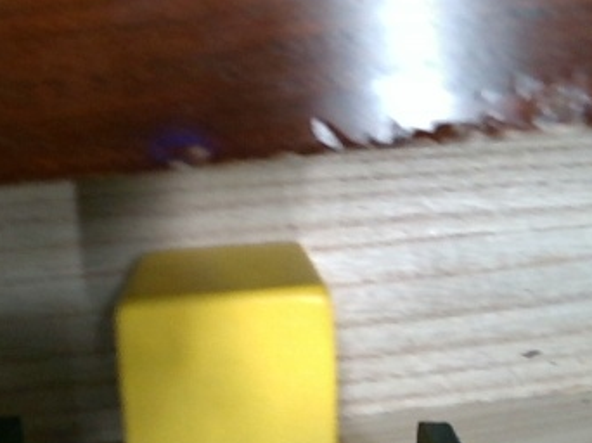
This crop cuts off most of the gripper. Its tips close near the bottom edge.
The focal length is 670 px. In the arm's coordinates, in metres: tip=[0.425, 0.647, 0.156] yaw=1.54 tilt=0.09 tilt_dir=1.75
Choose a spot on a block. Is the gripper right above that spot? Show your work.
Block: at (227, 371)
Going straight down, the gripper lands at: (226, 438)
Error right in the image ≈ 0.000 m
Error up in the image ≈ 0.017 m
Image right, in the arm's axes = (cos(yaw), sin(yaw)) = (cos(1.54), sin(1.54)) = (0.031, 1.000)
Image up, in the arm's axes = (-sin(yaw), cos(yaw)) = (-1.000, 0.031)
Move = error right × image right + error up × image up = 0.000 × (0.031, 1.000) + 0.017 × (-1.000, 0.031) = (-0.017, 0.001) m
Target = tip + move = (0.425, 0.647) + (-0.017, 0.001) = (0.408, 0.648) m
Distance to move = √((-0.017)² + 0.001²) = 0.017 m
Lined up (within 0.02 m)? 0.017 < 0.02, so yes
